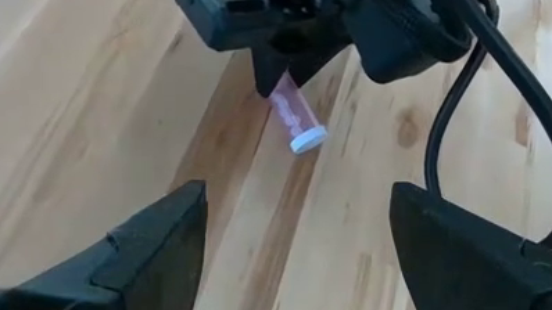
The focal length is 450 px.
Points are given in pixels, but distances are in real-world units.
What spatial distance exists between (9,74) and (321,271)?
24.2 centimetres

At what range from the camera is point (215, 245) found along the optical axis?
288 mm

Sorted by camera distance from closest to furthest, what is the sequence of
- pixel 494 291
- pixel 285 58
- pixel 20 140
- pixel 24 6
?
1. pixel 494 291
2. pixel 285 58
3. pixel 20 140
4. pixel 24 6

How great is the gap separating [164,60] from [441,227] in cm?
27.4

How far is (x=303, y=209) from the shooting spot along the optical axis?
313mm

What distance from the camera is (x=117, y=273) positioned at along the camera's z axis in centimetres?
6.3

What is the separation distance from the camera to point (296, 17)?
0.226 meters

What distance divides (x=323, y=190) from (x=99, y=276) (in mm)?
267

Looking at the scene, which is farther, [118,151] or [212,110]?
[212,110]

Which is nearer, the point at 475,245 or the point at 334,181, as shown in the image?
the point at 475,245

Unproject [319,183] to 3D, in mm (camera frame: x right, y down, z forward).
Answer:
(31, 20, 324)

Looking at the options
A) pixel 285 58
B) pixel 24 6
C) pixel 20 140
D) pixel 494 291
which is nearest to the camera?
pixel 494 291

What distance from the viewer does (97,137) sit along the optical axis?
0.945 ft

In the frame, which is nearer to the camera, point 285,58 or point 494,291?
point 494,291

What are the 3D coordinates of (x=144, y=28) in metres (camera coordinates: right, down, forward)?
(-0.097, -0.094, 0.325)

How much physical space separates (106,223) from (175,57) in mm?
128

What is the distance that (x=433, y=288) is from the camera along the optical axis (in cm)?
8.9

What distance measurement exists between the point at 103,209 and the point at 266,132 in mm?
122

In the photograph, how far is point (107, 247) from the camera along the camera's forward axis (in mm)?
71

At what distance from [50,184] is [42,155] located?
2.0 centimetres

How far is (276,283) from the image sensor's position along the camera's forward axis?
0.291 m

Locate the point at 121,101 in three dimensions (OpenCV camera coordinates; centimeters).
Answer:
(-10.5, -3.6, 30.0)

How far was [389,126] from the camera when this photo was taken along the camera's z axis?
0.359 meters
